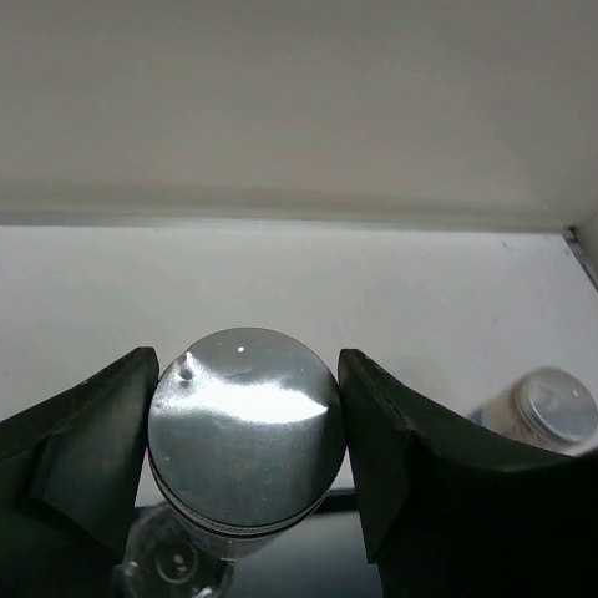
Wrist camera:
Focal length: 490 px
**Need the closer of the white-lidded jar at pixel (550, 411) and the silver-capped jar at pixel (248, 442) to the camera.**
the silver-capped jar

**To grasp the silver-capped jar at pixel (248, 442), what opening width is needed?**
0.060 metres

